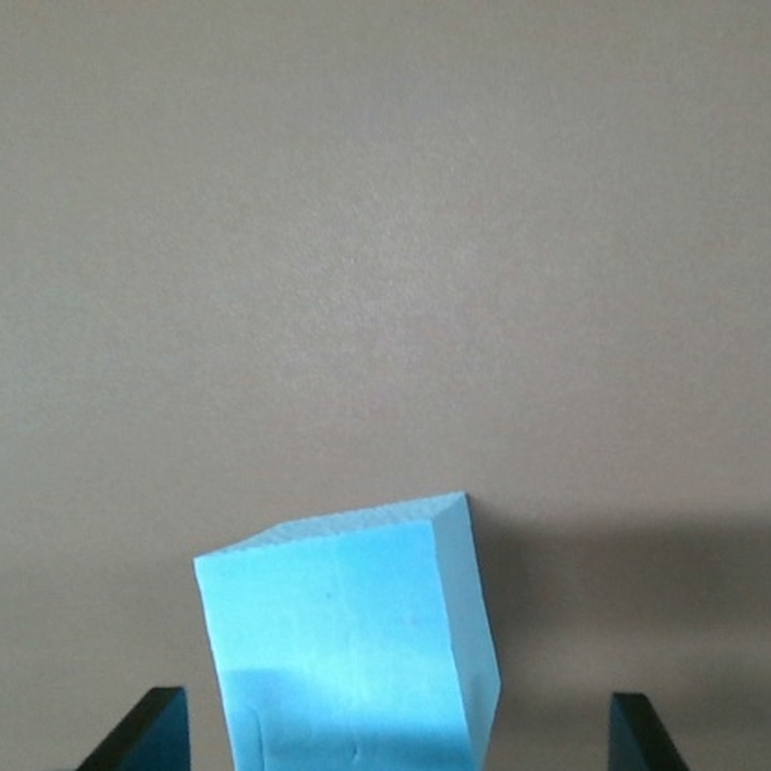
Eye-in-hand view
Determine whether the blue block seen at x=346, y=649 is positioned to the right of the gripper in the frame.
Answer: no
